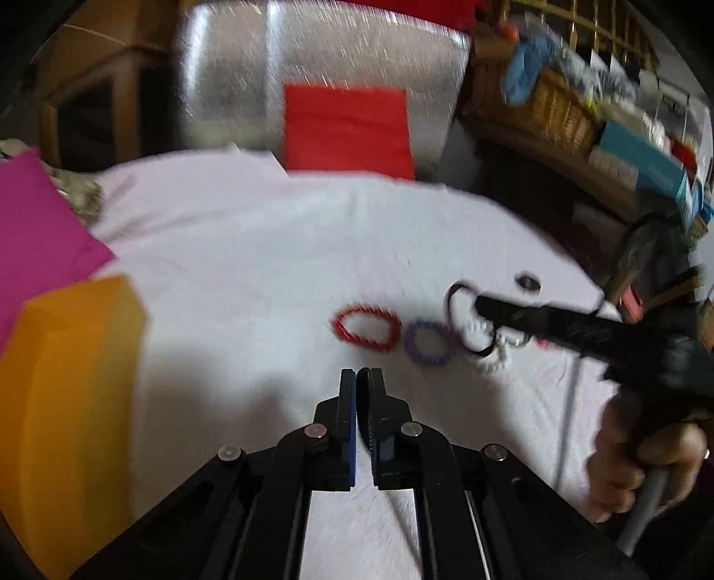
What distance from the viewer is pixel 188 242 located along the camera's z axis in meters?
0.35

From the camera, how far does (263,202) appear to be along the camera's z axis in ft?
1.52

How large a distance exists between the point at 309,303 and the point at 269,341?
0.06 metres

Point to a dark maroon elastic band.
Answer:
(464, 321)

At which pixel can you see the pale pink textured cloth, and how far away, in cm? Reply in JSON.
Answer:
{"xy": [249, 268], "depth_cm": 31.9}

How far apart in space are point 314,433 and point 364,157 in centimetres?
77.7

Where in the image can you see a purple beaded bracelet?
(429, 341)

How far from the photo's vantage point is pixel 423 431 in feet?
0.26

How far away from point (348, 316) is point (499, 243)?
0.38 metres

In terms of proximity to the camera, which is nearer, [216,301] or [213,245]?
[216,301]

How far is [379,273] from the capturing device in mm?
340

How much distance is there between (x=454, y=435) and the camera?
200 mm

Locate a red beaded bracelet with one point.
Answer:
[366, 328]

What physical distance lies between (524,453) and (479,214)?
1.809ft

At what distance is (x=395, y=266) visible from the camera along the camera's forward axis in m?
0.36

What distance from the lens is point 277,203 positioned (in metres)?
0.47

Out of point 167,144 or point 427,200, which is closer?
point 427,200

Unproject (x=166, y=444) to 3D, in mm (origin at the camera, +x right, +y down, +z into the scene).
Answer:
(-149, 108, 156)

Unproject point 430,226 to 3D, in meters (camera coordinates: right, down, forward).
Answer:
(0.136, -0.145, 0.472)

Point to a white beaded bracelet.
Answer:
(497, 365)

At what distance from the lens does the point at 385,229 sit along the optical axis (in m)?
0.43

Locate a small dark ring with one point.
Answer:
(526, 283)

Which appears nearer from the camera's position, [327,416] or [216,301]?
[327,416]
